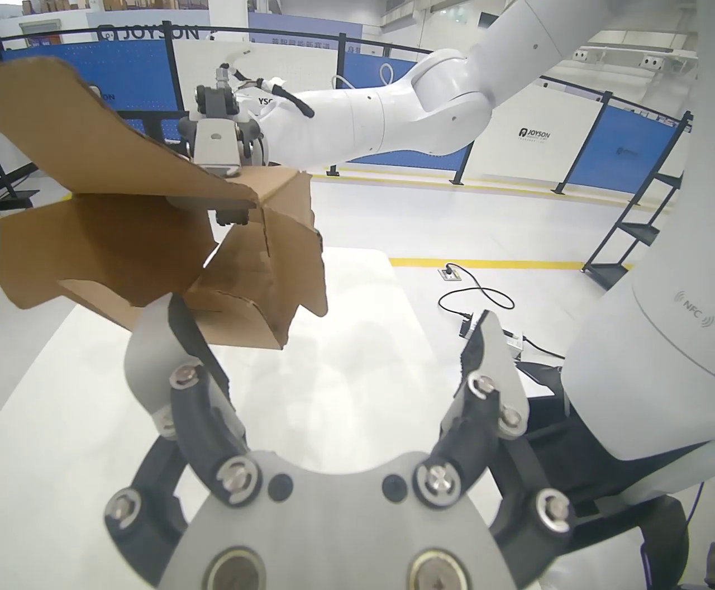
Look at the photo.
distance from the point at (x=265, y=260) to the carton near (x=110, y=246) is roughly 0.10 metres
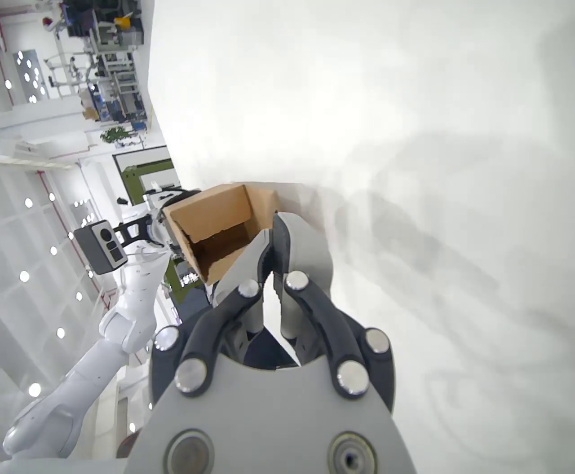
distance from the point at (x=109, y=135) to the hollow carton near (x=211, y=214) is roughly 6.81 metres
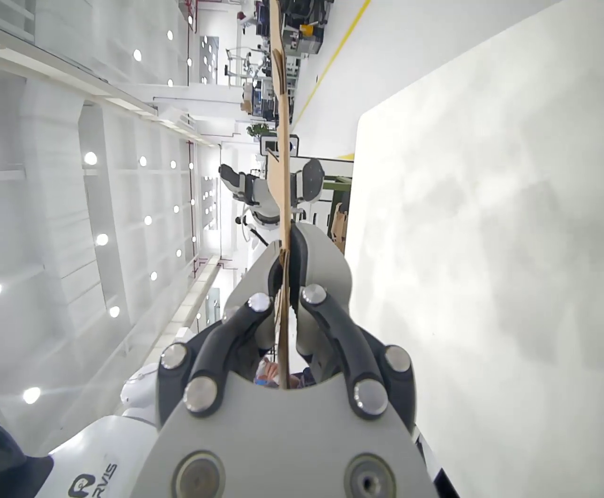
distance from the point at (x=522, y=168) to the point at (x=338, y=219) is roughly 0.93 metres
